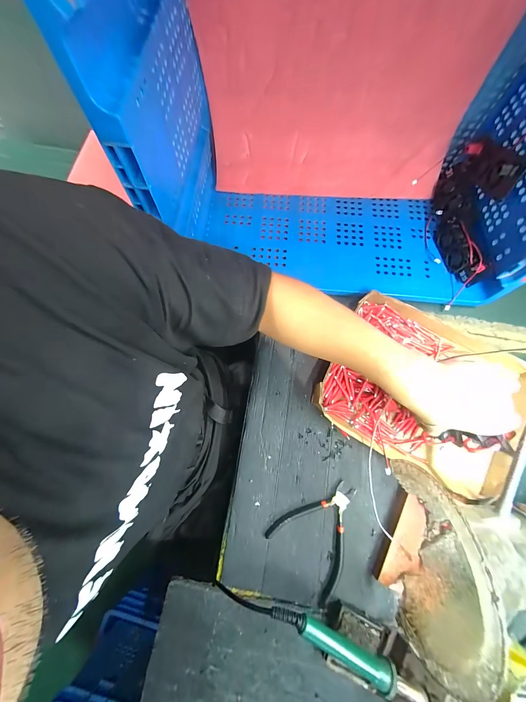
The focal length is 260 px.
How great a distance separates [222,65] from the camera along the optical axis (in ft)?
1.353

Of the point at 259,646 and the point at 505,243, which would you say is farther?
the point at 505,243

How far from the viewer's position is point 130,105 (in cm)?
25.1

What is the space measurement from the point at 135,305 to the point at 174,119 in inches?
13.27

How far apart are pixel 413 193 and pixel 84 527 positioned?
711mm

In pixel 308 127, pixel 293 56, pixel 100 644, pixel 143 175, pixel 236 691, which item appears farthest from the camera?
pixel 100 644

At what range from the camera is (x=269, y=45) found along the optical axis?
0.389 metres

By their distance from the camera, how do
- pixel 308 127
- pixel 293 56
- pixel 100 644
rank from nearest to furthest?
pixel 293 56 < pixel 308 127 < pixel 100 644

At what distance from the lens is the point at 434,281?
18.92 inches

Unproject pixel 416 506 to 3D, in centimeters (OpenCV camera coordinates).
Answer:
(23.8, 24.1, 40.1)

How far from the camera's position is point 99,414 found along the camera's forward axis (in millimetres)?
174

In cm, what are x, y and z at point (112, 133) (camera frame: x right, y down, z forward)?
(-14.4, -20.8, 24.7)

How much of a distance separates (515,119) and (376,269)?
285mm

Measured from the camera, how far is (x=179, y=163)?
0.382 metres

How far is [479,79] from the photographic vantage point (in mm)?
397

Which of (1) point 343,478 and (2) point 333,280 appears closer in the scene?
(1) point 343,478

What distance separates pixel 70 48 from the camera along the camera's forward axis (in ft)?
0.641

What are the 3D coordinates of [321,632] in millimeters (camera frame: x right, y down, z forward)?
(71, 339, 312)

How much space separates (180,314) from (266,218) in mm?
387

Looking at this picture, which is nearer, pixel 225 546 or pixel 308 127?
pixel 225 546

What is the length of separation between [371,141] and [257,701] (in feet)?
2.994

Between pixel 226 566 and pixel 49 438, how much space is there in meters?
0.375

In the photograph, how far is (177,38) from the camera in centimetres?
33.6
